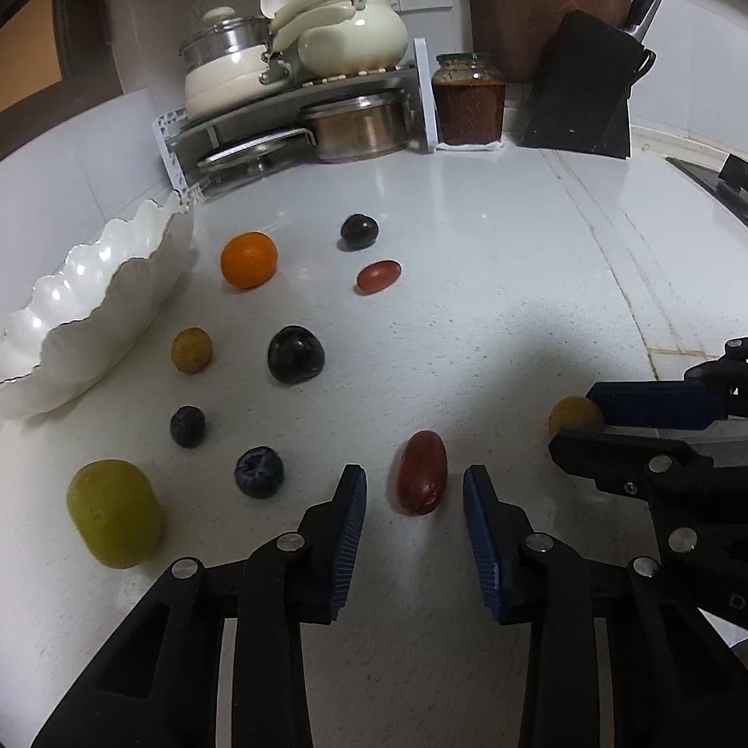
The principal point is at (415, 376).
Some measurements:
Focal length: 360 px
Using the camera axes x right, y down, z forward, what are the x, y, z coordinates of the dark plum in inches?
=> (-2.2, -0.5, 6.6)
Give three numbers, x, y, z, in inches: the position of the jar relative to the camera, with axes x right, y down, z forward.
=> (2.8, -14.4, 14.8)
